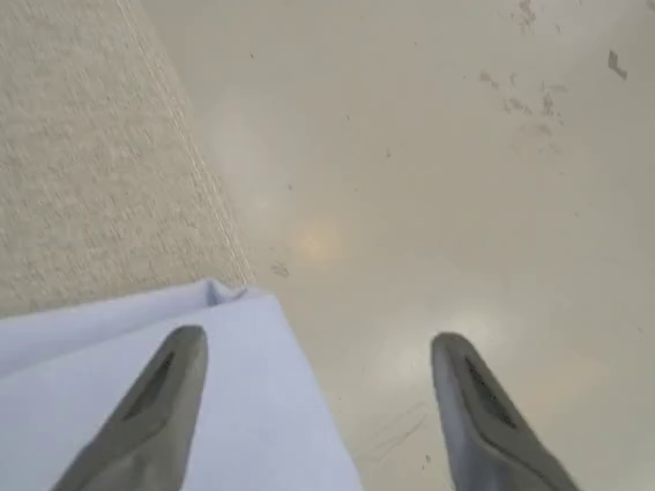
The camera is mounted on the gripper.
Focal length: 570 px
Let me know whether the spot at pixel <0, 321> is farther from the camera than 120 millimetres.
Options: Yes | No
Yes
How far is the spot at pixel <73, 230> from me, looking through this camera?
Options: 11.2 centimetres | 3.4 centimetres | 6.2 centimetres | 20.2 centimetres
20.2 centimetres
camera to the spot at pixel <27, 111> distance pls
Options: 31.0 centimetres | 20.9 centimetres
20.9 centimetres
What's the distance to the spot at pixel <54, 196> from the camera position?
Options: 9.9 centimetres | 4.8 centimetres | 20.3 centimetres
20.3 centimetres
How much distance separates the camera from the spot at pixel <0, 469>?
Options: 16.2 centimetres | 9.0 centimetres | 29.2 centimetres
16.2 centimetres
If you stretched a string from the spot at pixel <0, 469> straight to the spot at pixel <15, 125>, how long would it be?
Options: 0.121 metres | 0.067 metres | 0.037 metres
0.121 metres
